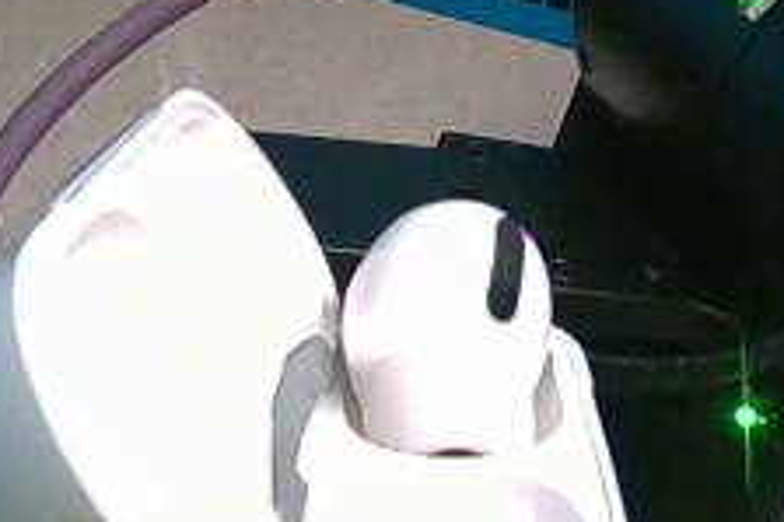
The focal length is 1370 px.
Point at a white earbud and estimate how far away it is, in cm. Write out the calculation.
Location: (446, 306)
Edge pixels: (341, 327), (547, 327)
Size in the image = 547 - 341 = 206 px
Physical size ≈ 1.5 cm
Depth = focal length · physical size / size in the image = 1370 · 1.5 / 206 = 10.0 cm
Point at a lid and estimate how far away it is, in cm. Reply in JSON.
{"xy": [82, 411], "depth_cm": 5.8}
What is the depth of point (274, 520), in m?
0.07
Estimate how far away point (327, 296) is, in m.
0.10
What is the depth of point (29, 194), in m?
0.63
